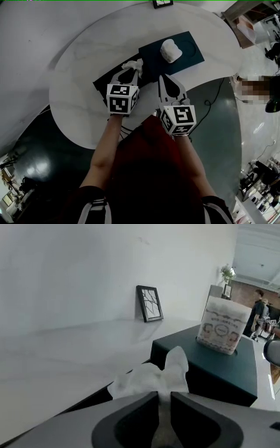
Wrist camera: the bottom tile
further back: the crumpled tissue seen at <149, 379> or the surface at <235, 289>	surface at <235, 289>
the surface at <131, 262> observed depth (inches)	15.3
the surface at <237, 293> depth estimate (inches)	162.2
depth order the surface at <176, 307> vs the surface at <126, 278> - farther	surface at <176, 307>
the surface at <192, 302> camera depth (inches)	32.8
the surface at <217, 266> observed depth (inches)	37.0
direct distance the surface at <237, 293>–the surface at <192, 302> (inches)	225.2
